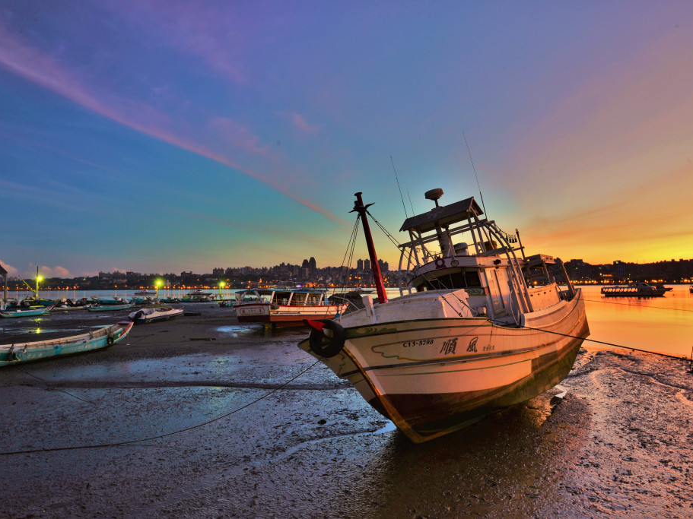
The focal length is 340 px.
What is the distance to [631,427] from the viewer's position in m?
8.65

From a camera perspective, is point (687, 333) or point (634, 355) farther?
point (687, 333)

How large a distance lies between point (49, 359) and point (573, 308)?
2448 centimetres

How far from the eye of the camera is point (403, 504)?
5263 mm

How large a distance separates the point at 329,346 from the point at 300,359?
36.9 feet

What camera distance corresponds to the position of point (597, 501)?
5412mm

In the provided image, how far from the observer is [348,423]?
28.7 feet

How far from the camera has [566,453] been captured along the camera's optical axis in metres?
7.12

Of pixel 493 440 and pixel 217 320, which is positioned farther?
pixel 217 320

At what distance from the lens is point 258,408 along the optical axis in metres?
9.81

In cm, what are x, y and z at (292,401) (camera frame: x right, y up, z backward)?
(-169, -444, -1055)

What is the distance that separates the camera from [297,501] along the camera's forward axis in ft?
17.4

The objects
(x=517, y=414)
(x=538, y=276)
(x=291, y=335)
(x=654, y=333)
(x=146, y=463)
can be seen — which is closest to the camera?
(x=146, y=463)

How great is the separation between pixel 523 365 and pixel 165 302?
2963 inches

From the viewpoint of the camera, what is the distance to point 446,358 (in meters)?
7.00

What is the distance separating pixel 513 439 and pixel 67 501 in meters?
8.53

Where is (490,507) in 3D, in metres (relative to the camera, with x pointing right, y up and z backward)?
(2.18, -3.77, -5.22)

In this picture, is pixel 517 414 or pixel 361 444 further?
pixel 517 414

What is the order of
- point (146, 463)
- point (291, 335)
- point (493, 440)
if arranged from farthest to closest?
1. point (291, 335)
2. point (493, 440)
3. point (146, 463)

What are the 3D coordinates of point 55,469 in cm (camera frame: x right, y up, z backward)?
(-537, -390, -615)

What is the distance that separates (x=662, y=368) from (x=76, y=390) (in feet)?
79.3

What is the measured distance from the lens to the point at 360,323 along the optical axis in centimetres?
741

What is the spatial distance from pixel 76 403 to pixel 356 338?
9258 millimetres
